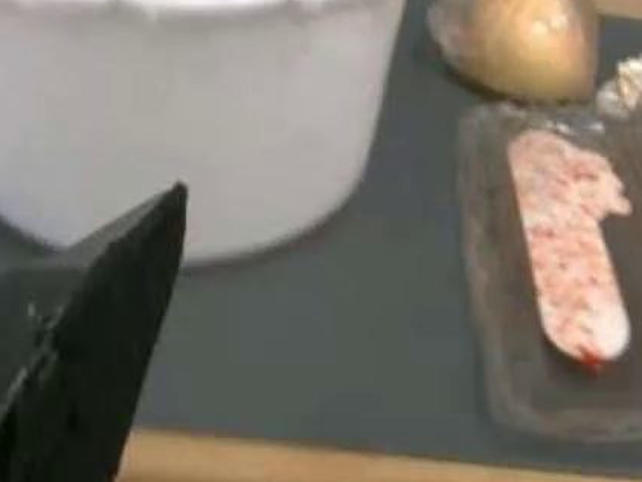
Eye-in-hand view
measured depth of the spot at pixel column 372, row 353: 28 cm
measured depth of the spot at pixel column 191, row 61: 25 cm
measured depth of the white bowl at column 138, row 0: 24 cm
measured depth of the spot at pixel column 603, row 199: 33 cm
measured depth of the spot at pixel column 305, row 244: 32 cm
